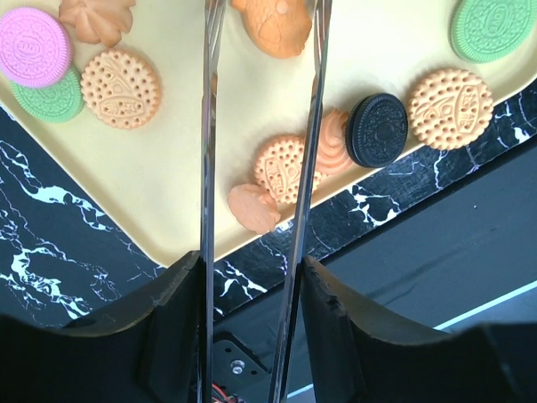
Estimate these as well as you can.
Input: Which image direction, right or left, takes a centred tool toward the pink cookie located at (30, 42)?
1: left
2: right
Output: 1
Input: If this image were mirrored left-to-right, would the pink cookie located at (30, 42) then be to the left or right of the orange cookie located at (119, 82)?
1: right
2: left
Output: 1
Input: To slide the orange cookie located at (119, 82) away from the black sandwich cookie located at (376, 129), which way do I push it, left or right, from the camera's view?
1: left
2: right
Output: 1
Input: Compared with the right side of the image, does the left side show more or less of the yellow tray located at (141, 173)?
1: less
2: more
Output: 2
Input: Scanning upward from the bottom edge of the image, which of the pink cookie located at (30, 42) or the black sandwich cookie located at (376, 129) do you hit last?
1: the pink cookie
2: the black sandwich cookie
Output: 1
Input: Sorting detections by x descending, would the black sandwich cookie located at (376, 129) come after or before an object sitting exactly at the image centre?
1: after
2: before
Output: 2
